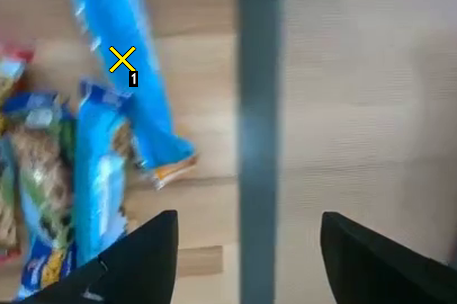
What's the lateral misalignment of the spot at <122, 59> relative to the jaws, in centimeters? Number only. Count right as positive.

-5

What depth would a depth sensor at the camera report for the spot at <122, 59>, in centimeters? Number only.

17

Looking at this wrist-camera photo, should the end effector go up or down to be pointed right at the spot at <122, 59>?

up

